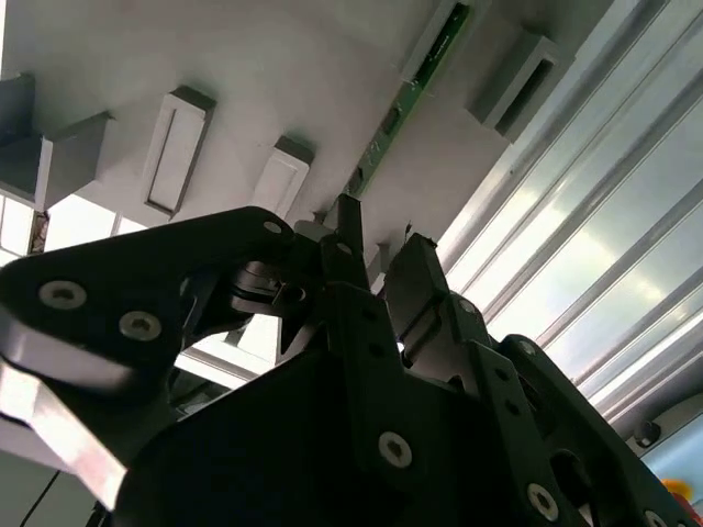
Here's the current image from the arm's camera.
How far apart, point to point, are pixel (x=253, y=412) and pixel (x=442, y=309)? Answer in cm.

6.7

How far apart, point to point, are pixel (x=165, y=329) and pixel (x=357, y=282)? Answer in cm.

4.8

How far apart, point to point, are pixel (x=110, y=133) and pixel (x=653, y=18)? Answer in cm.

23.1

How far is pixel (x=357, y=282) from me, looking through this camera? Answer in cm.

10.5

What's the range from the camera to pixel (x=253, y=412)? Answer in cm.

6.7

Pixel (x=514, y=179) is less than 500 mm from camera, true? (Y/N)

Y

